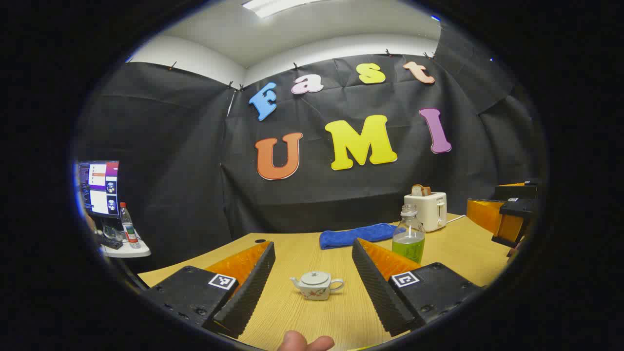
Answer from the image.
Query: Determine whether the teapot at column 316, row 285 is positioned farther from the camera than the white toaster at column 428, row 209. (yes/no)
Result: no
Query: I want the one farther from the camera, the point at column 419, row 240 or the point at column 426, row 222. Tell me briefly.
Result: The point at column 426, row 222.
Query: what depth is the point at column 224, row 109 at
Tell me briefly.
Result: About 99.1 centimeters from the camera.
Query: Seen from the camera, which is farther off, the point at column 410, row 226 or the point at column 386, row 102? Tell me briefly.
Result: I'd go with the point at column 386, row 102.
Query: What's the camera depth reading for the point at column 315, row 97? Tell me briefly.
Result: Depth: 88.3 centimeters.
